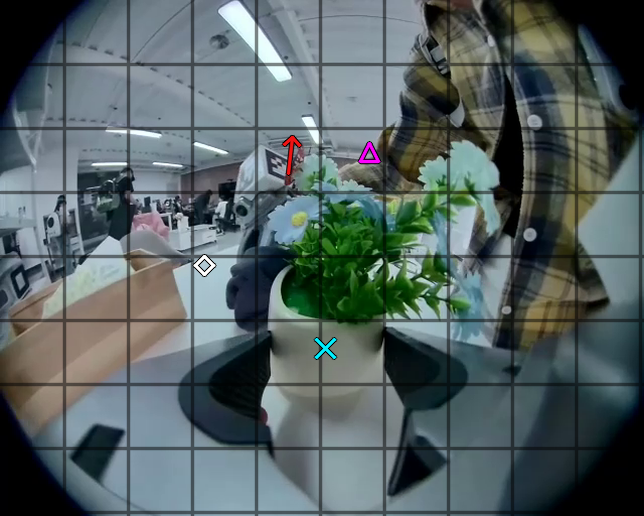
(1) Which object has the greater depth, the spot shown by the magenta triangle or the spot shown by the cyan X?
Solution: The spot shown by the magenta triangle.
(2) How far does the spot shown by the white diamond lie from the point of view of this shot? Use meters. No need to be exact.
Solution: 0.3 metres.
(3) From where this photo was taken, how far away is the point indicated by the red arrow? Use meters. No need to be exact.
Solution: 3.6 metres.
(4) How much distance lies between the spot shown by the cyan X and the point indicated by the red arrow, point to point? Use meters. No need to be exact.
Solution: 5.0 metres.
